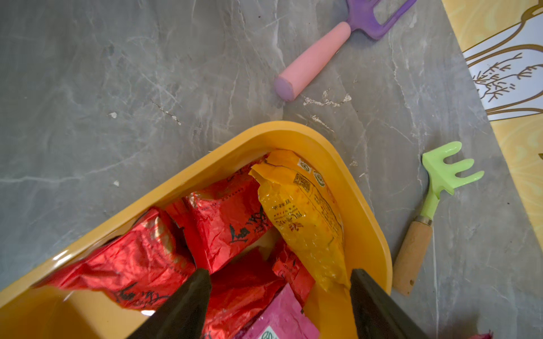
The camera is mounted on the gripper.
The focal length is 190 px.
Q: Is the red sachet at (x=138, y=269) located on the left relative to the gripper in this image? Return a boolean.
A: true
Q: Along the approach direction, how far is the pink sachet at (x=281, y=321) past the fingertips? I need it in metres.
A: around 0.015 m
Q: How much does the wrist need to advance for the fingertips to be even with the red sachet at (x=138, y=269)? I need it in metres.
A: around 0.008 m
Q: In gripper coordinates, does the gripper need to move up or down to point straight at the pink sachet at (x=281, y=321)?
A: down
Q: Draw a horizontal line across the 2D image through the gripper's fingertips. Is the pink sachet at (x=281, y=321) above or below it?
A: below
